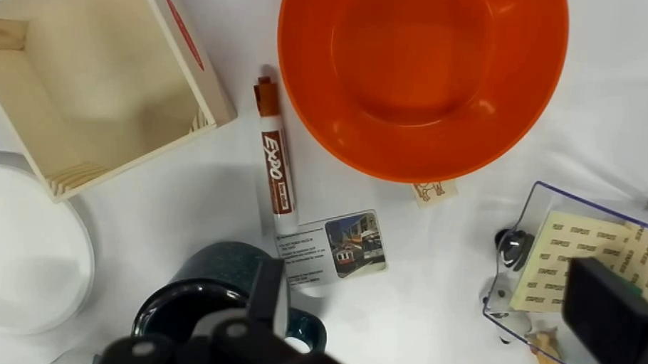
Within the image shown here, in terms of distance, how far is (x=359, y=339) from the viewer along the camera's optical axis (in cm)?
44.9

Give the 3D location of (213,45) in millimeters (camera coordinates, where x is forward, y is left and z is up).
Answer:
(394, 82, 102)

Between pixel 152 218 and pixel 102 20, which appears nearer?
pixel 102 20

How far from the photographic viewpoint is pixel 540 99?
329 millimetres

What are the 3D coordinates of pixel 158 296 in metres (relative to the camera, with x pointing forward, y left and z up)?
(0.354, 0.113, -0.078)

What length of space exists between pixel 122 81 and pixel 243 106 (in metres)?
0.092

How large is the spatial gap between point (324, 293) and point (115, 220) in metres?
0.186

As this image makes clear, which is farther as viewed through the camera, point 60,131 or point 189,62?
point 60,131

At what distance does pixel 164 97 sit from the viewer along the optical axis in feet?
1.319

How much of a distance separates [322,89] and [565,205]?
209 mm

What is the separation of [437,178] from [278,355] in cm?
24.5

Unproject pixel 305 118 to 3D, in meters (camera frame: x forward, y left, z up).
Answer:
(0.342, 0.012, 0.041)

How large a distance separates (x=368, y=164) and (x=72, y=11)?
0.805ft

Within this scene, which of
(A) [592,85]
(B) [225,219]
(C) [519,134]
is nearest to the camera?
(C) [519,134]

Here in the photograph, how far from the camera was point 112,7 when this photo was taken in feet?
1.274

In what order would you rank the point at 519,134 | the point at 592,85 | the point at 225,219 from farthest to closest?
the point at 225,219, the point at 592,85, the point at 519,134

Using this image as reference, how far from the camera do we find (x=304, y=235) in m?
0.429

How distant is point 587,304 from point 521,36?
24.5 centimetres

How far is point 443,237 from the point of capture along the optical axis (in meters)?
0.419

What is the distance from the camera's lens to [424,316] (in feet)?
1.438

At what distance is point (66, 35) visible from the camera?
0.396 m

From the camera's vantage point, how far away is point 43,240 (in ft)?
1.451

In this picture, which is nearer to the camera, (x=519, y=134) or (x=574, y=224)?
(x=519, y=134)
